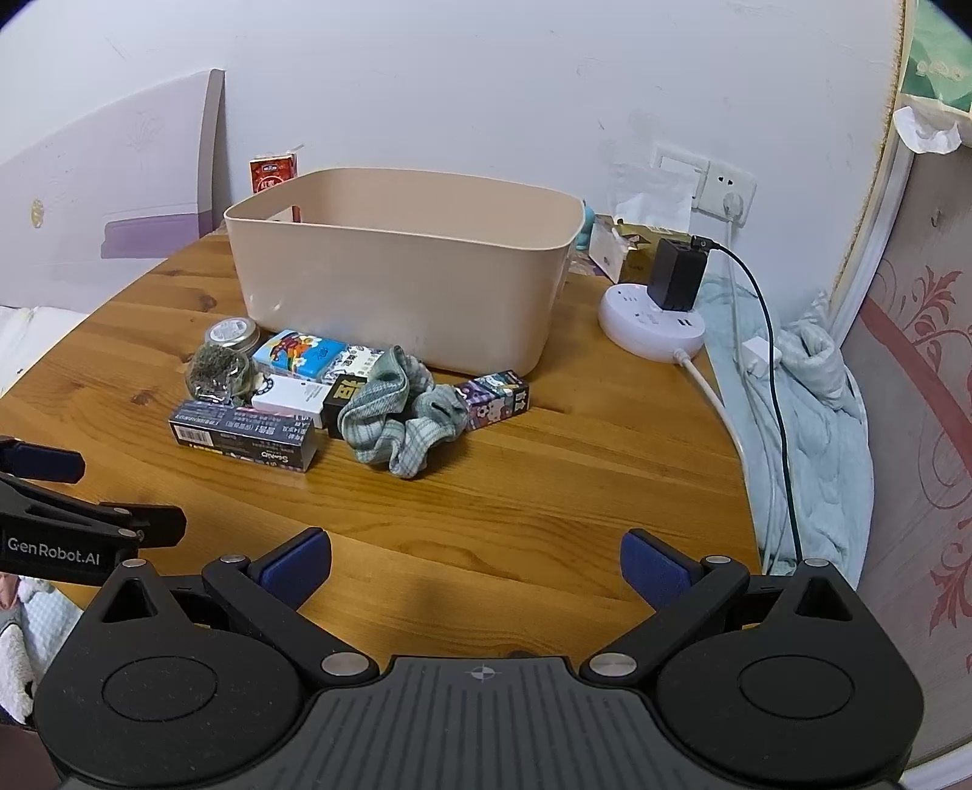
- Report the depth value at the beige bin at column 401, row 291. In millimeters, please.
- 299 millimeters.
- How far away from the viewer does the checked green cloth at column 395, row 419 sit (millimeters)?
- 263 millimeters.
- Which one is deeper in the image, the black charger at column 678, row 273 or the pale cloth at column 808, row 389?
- The pale cloth.
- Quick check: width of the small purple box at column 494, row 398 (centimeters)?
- 3.3 centimeters.
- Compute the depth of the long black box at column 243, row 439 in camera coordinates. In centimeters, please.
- 26.0 centimeters.
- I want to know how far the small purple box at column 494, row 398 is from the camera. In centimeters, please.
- 30.5 centimeters.
